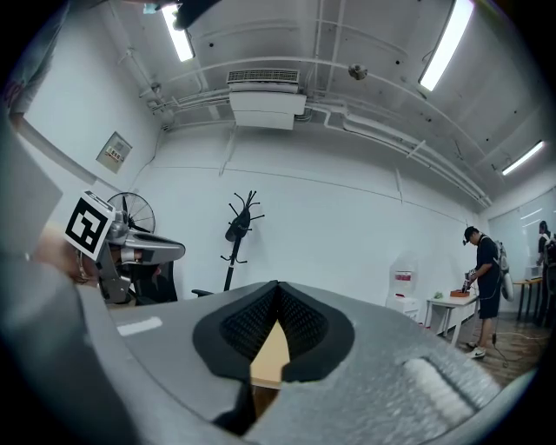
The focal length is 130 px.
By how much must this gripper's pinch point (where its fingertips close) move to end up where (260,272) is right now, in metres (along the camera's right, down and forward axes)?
(-0.184, 0.460, 1.157)

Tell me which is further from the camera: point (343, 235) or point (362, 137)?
point (362, 137)

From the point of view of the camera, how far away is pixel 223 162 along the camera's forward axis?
1626mm

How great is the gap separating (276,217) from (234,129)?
152.2 centimetres

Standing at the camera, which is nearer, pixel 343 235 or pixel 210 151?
pixel 343 235

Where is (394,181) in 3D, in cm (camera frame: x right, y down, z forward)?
(170.7, -59.4, 153.5)

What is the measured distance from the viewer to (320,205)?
1.448 m

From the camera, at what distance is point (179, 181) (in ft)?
5.228

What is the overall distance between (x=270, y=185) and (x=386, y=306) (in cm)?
193.8

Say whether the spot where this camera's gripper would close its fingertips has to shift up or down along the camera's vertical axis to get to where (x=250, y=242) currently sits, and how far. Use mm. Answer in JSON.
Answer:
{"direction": "down", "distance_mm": 164}

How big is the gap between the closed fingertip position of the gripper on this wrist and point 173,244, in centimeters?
19.0

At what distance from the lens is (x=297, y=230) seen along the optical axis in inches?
54.11

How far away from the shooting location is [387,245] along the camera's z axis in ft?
4.232

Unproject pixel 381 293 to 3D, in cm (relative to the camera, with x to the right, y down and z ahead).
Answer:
(114.7, 80.6, 114.6)

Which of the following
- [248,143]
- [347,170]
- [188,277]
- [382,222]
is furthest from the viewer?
[248,143]

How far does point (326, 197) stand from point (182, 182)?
1946 mm

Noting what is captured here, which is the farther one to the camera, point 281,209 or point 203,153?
point 203,153

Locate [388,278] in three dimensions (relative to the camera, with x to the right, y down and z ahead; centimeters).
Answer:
(125.5, 65.7, 118.4)

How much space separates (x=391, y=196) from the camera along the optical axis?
146.1 cm

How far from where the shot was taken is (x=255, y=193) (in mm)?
1496

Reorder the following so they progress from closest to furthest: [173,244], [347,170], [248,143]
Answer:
[173,244] → [347,170] → [248,143]

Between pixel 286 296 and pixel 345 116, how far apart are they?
182.5cm

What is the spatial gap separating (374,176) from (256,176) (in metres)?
1.615

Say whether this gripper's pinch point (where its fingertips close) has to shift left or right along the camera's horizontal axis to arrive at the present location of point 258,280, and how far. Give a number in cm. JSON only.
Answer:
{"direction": "left", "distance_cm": 20.1}

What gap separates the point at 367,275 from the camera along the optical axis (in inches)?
47.75

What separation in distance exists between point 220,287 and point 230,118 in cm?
245.1

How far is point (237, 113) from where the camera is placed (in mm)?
1423
